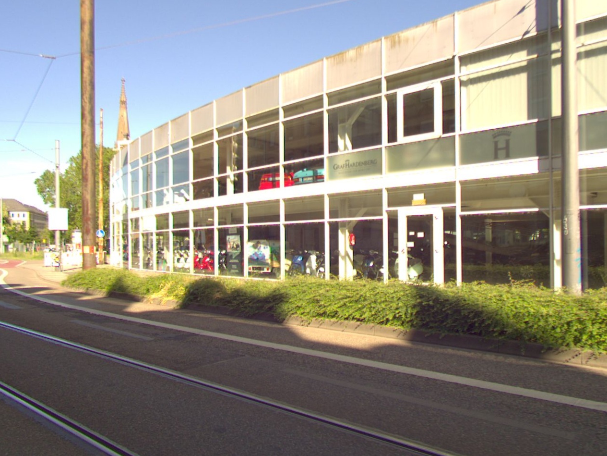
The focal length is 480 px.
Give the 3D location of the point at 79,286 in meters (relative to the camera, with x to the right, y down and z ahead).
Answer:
(-7.85, 1.99, 16.70)

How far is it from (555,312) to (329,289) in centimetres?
384

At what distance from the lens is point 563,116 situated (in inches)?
419

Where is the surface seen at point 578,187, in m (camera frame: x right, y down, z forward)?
(5.74, -0.81, 10.02)

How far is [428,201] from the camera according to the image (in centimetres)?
1435

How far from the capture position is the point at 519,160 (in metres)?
11.2

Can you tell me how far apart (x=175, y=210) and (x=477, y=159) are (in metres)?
14.4

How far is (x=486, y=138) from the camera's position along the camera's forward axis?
11733 mm

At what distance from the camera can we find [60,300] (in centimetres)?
1273

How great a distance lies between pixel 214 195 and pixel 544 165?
40.7 ft

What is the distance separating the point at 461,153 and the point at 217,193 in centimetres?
1049

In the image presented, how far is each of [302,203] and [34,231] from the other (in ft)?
226

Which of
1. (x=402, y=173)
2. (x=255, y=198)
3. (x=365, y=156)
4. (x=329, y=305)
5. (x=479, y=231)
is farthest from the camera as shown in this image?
(x=479, y=231)

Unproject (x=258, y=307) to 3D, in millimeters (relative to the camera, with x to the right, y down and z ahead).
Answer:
(-928, 1578, 9755)

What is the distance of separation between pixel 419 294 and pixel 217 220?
16776 millimetres

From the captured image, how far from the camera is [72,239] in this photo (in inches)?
2861

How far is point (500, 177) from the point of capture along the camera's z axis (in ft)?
39.6

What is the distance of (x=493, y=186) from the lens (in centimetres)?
1271

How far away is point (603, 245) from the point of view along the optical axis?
10067mm

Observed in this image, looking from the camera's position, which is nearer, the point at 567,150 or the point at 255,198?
the point at 567,150

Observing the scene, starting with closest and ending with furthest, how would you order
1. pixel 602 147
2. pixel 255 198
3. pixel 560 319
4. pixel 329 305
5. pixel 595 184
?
pixel 560 319 < pixel 329 305 < pixel 602 147 < pixel 595 184 < pixel 255 198

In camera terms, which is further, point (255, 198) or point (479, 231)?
point (479, 231)
